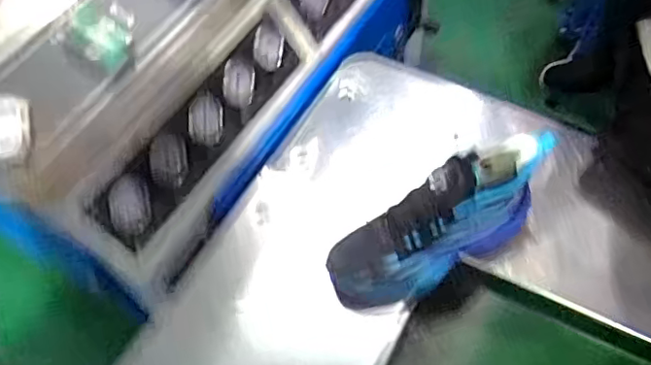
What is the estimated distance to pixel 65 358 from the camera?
127.9cm

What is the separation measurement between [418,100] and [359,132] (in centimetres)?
9.9

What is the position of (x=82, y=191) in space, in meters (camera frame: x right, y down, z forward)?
(-0.300, 0.011, 0.711)

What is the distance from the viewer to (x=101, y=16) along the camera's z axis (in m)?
0.523

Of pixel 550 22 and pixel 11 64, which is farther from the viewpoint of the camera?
pixel 550 22

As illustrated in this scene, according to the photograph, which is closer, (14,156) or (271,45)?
(14,156)

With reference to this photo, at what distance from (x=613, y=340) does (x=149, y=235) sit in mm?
570

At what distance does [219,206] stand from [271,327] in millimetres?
248

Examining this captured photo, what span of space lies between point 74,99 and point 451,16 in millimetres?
1732

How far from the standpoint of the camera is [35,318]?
1.252 meters

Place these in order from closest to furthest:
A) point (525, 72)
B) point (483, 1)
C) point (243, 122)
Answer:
point (243, 122) < point (525, 72) < point (483, 1)

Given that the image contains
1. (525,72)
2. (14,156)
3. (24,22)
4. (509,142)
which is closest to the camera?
(14,156)

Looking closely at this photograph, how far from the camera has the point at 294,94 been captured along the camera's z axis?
0.888 m

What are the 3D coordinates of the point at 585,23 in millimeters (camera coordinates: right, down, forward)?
(729, -446, 1616)

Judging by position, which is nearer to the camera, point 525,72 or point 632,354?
point 632,354

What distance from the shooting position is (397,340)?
62.5 cm

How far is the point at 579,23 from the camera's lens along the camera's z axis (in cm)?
162.0

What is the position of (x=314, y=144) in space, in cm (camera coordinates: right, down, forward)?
(-1.5, -5.2, 77.6)

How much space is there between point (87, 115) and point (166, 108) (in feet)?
0.828

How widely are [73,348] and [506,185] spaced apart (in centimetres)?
109.0

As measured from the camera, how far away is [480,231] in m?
0.620

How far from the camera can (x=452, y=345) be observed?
0.648 meters

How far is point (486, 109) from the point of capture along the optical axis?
0.800 meters
